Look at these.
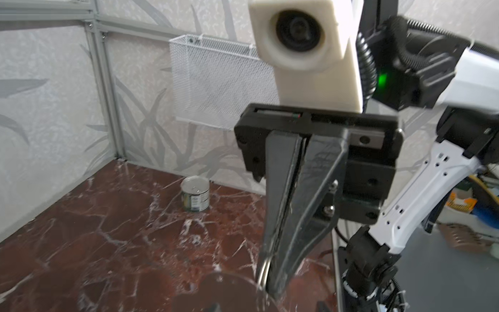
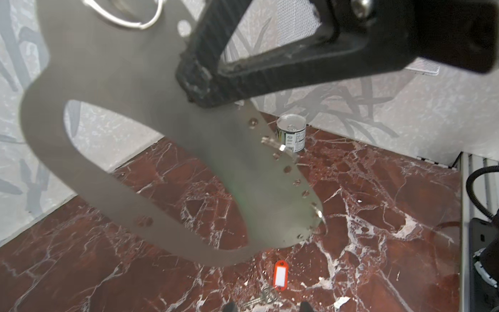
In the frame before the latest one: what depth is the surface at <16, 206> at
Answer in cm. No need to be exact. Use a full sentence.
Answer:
Along the camera's viewing axis, the surface at <16, 206> is 59 cm out.
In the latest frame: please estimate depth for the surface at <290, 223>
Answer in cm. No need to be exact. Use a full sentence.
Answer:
Measured from the camera, the surface at <290, 223> is 14 cm away.
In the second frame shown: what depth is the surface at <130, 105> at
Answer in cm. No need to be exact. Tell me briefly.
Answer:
The depth of the surface at <130, 105> is 9 cm.
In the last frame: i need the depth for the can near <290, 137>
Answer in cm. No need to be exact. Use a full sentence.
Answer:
The can near <290, 137> has a depth from the camera of 58 cm.
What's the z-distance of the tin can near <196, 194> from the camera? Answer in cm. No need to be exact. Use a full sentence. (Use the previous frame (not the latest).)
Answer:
The tin can near <196, 194> appears at a camera distance of 63 cm.
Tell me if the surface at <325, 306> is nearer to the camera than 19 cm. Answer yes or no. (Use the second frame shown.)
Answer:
no
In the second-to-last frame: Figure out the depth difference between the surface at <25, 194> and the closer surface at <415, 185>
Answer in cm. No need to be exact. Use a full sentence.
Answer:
Subtracting the depth of the surface at <415, 185> from that of the surface at <25, 194> gives 21 cm.
